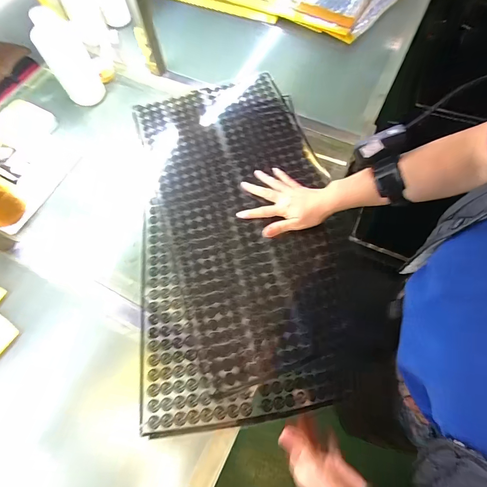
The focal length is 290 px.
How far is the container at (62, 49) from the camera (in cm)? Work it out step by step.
Endpoints: (34, 7), (96, 104)
Real size ≈ 24.4 cm
Size in the image = √((96 − 34)² + (104 − 7)²) = 115 px
Distance = focal length × real size ÷ size in the image = 290 × 24.4 ÷ 115 = 61.5 cm
